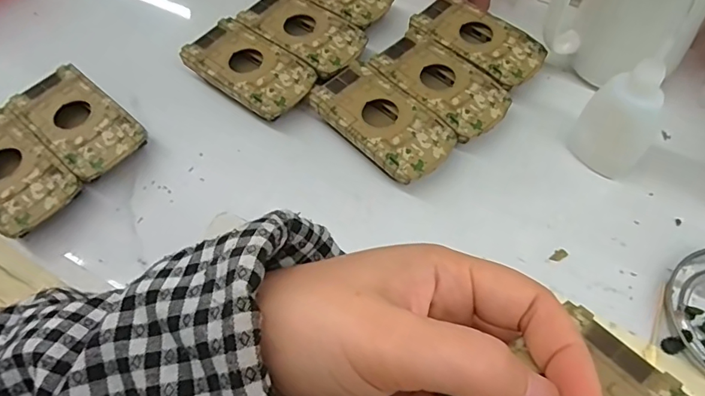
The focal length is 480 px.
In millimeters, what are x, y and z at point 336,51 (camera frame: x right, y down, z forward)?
(-11, -107, 349)

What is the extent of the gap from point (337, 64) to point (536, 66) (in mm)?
142

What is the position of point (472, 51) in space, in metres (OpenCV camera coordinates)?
(0.086, -0.105, 0.338)

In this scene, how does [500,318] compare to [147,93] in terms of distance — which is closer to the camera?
[500,318]

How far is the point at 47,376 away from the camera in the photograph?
0.164 meters

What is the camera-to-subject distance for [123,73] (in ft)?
1.274

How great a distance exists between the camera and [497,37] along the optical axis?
34.3 centimetres

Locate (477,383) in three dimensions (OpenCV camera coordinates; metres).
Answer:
(0.035, 0.052, 0.136)

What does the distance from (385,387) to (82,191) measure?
25.7 centimetres

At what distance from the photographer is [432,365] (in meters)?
0.137

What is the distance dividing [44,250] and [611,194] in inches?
14.18

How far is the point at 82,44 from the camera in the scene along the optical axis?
409 mm

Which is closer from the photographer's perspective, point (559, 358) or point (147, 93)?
point (559, 358)

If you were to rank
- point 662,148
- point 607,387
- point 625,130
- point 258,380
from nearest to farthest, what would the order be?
point 258,380
point 607,387
point 625,130
point 662,148

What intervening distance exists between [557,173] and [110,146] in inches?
11.45

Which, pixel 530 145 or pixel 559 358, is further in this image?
pixel 530 145

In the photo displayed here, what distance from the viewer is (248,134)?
341 mm

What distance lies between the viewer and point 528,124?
32.4 cm

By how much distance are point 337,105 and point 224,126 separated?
8.6 cm

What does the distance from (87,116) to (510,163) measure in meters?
0.283

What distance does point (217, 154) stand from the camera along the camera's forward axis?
0.338 meters

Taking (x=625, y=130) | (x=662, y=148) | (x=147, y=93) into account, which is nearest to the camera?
(x=625, y=130)

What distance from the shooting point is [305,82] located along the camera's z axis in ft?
1.106
